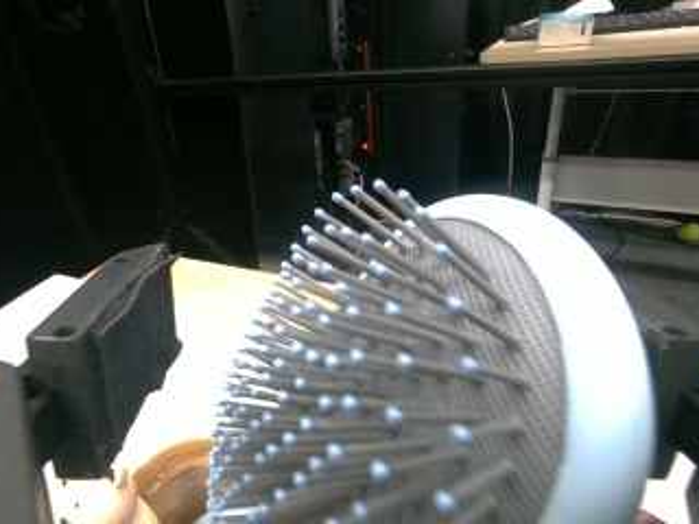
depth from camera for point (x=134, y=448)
The distance from the camera to point (x=134, y=448) is 29 centimeters.
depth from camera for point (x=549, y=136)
The distance from the camera to point (x=549, y=136) is 142 centimeters.
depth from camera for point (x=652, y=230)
The distance from the camera to point (x=652, y=230) is 181 centimeters.
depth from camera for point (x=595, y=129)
The distance from the camera to point (x=595, y=129) is 149 centimeters.
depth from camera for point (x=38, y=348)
The distance from the camera to point (x=38, y=348) is 6 centimeters.
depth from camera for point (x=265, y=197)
The distance from the camera to point (x=265, y=197) is 142 centimeters.
